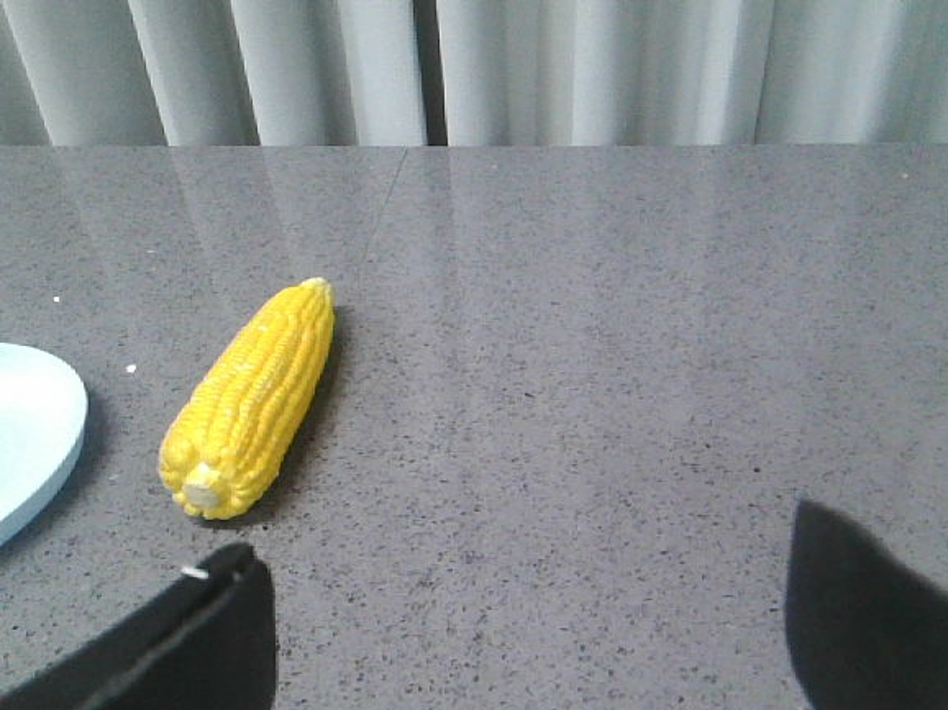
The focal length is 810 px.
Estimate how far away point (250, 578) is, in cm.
10.6
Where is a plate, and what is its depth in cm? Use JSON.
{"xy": [41, 389], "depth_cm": 43.5}
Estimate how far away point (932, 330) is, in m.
0.486
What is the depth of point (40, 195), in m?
0.664
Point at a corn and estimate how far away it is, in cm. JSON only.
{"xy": [223, 446], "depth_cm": 34.9}
